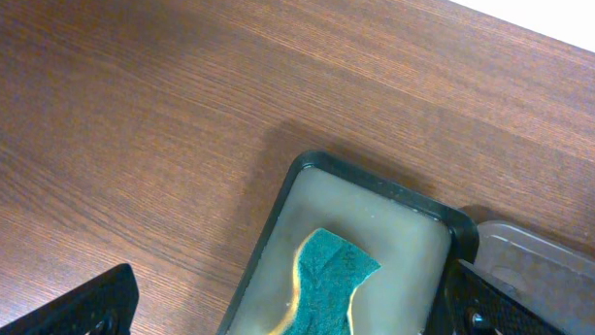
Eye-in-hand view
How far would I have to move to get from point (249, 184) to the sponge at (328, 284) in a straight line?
roughly 12.7 centimetres
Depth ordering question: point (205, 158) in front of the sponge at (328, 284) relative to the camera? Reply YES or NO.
NO
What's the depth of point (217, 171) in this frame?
roughly 33.2 centimetres
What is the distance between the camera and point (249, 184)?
roughly 33.1 centimetres
